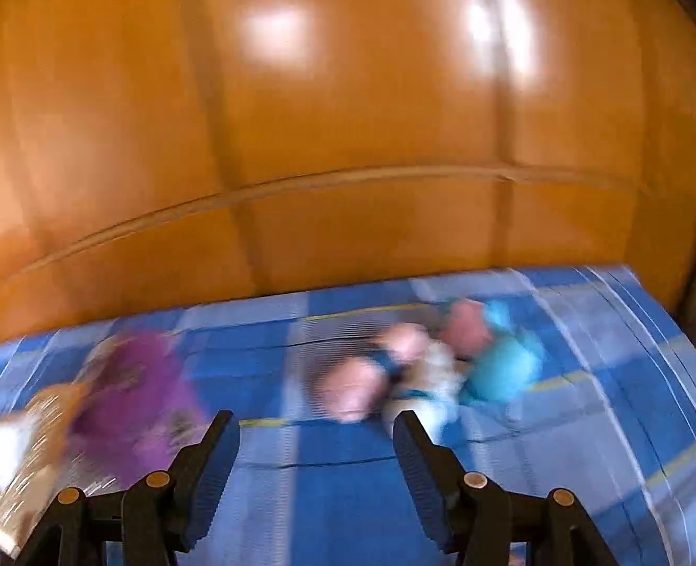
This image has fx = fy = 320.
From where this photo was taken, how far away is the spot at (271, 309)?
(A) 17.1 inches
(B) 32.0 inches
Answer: (A)
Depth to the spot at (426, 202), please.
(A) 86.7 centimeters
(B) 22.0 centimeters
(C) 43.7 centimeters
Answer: (C)
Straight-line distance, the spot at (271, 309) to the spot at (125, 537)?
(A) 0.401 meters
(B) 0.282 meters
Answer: (A)
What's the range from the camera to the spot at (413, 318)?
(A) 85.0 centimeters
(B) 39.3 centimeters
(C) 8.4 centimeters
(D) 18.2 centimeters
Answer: (B)
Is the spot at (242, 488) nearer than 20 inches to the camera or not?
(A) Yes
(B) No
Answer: (A)
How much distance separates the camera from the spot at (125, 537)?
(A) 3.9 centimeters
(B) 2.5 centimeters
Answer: (A)
